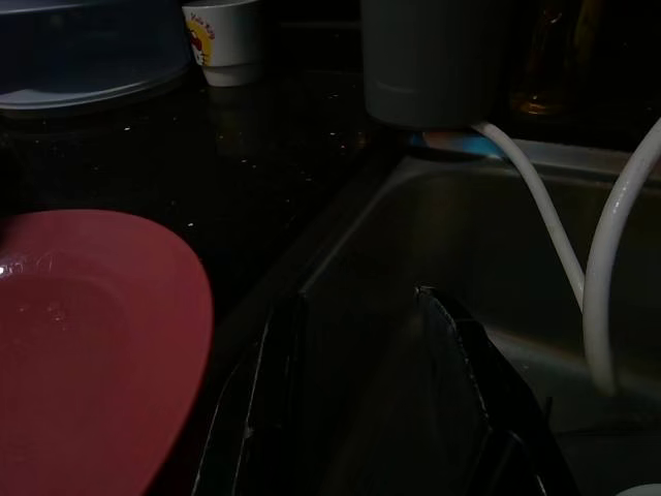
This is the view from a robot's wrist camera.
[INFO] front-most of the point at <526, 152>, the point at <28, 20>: point at <526, 152>
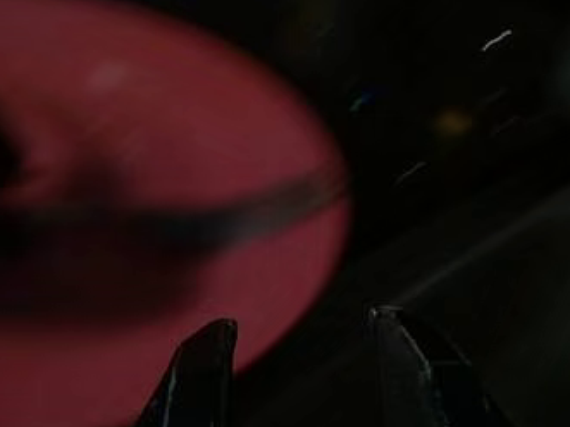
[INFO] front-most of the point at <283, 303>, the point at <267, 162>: point at <283, 303>
